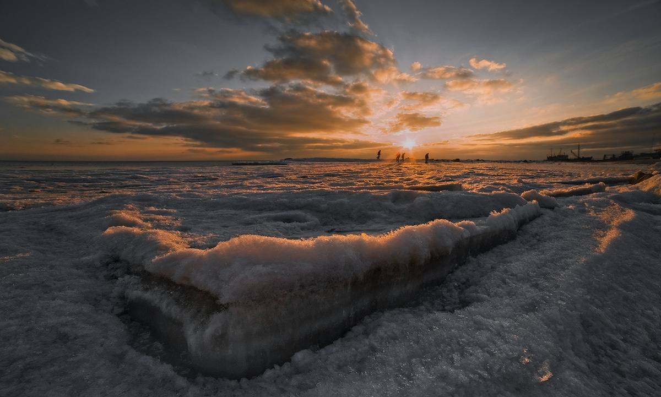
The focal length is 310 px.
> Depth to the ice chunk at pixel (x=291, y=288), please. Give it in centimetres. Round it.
115
